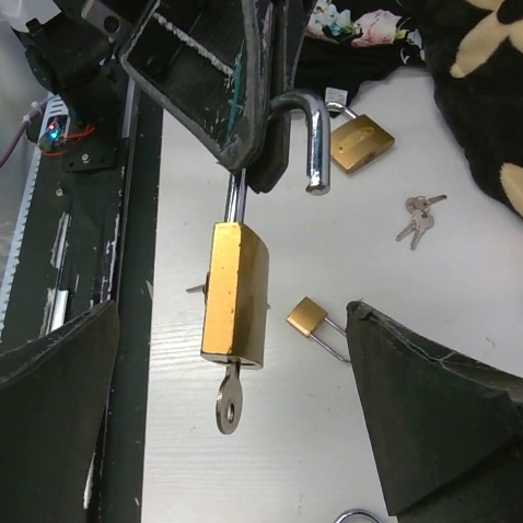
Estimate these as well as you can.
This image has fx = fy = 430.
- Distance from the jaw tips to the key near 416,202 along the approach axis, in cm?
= 23.8
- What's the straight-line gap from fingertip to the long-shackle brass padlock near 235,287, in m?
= 0.030
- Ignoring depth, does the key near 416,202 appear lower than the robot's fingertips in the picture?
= no
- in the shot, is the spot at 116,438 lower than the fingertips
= yes
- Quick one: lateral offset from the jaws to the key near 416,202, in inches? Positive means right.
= 7.3
